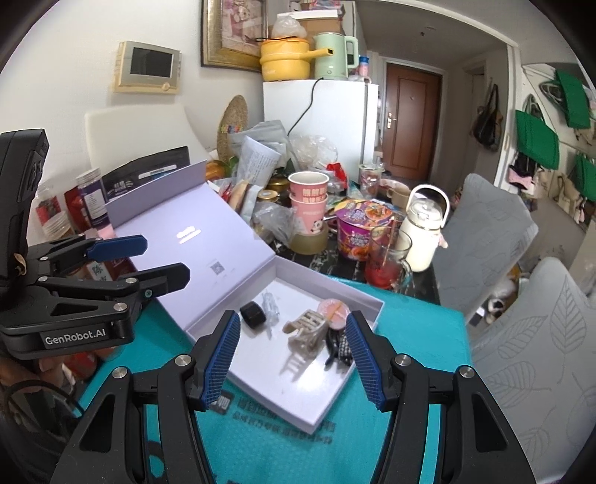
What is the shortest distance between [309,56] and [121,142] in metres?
0.767

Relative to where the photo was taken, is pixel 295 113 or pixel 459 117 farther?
pixel 459 117

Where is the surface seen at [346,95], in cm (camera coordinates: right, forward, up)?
(22.0, 76.3, 65.1)

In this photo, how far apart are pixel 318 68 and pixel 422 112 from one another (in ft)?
10.063

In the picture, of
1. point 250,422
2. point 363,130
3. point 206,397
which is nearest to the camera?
point 206,397

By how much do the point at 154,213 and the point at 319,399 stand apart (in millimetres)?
410

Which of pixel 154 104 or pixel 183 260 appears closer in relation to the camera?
pixel 183 260

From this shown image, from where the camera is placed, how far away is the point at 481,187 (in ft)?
1.954

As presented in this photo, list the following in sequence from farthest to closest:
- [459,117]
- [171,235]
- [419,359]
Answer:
[459,117], [171,235], [419,359]

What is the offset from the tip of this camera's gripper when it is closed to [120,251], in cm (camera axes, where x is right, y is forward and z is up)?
(-15.0, 2.9, 3.8)

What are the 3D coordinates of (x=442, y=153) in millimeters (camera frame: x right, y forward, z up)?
(2238, 2664, 1496)

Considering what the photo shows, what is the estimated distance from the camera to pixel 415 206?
0.432 meters

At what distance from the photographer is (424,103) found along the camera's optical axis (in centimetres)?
256.9

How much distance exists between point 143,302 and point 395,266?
0.518 m

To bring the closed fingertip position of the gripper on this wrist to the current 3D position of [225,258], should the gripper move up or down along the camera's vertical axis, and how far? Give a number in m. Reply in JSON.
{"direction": "up", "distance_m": 0.028}

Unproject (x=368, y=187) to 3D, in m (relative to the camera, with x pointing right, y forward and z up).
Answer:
(0.264, 0.749, 0.233)

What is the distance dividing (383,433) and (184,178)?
1.765ft

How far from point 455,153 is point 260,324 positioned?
325.9cm

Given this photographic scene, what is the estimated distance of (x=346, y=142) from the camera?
88.4 centimetres

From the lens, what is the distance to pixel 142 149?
18.19 inches

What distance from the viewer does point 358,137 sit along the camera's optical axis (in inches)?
33.96

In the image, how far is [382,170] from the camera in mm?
704

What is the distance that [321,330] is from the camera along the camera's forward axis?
324 millimetres

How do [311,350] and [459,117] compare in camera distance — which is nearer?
[311,350]

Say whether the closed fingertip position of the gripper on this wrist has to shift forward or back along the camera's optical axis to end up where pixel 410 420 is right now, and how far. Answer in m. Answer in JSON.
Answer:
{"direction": "back", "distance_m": 0.083}

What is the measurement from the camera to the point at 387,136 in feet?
10.293

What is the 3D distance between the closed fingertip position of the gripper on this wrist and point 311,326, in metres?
0.190
